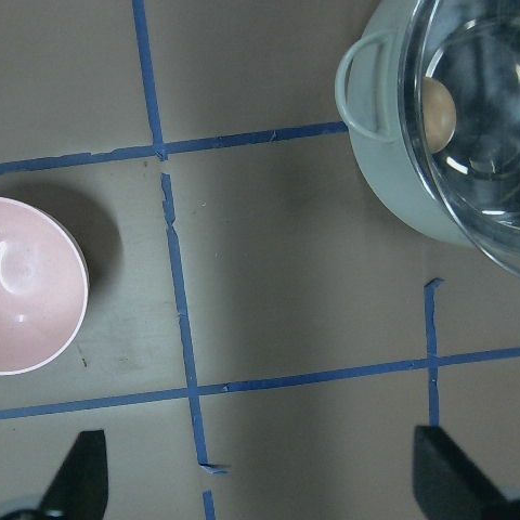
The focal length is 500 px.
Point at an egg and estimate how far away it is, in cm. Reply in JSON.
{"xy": [437, 100], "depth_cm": 37.9}
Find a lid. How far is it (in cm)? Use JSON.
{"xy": [480, 64], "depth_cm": 41.1}
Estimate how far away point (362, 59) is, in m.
0.352
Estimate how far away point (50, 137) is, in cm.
45.4
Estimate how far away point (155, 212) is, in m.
0.467
